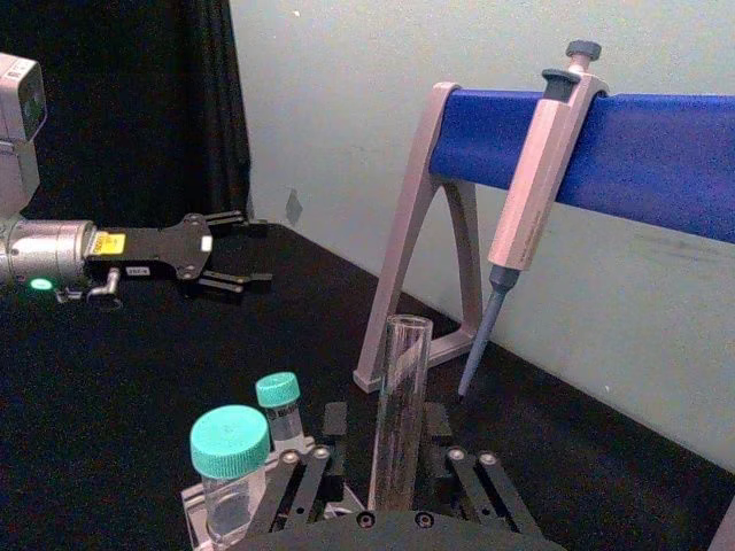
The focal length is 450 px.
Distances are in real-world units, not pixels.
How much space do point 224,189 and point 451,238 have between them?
634 millimetres

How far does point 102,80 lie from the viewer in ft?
2.775

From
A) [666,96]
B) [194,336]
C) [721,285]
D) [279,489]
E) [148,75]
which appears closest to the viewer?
[279,489]

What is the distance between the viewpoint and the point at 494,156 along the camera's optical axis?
1.069ft

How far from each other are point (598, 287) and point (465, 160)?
17.7 centimetres

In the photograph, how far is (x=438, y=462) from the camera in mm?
137

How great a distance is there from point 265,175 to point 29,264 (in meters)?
0.637

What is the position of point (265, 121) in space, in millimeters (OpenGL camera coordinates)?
(-196, 307, -894)

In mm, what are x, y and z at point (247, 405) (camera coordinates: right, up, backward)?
(-107, -119, -412)

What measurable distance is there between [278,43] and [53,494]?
736mm

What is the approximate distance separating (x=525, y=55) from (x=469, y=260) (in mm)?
198

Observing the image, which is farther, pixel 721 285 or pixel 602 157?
pixel 721 285

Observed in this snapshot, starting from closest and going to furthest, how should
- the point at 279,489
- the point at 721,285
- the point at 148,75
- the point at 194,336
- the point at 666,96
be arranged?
the point at 279,489
the point at 666,96
the point at 721,285
the point at 194,336
the point at 148,75

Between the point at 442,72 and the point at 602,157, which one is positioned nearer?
the point at 602,157

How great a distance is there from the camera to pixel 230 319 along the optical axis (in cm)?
56.1

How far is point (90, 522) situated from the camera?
11.63 inches

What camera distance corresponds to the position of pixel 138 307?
0.590m

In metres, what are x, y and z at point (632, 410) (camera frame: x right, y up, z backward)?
(0.242, -0.122, -0.405)

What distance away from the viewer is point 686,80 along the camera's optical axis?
12.65 inches

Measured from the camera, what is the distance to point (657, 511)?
1.020 feet

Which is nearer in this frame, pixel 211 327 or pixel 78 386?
pixel 78 386

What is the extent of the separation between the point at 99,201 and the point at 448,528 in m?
1.003

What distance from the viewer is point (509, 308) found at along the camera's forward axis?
0.495 meters
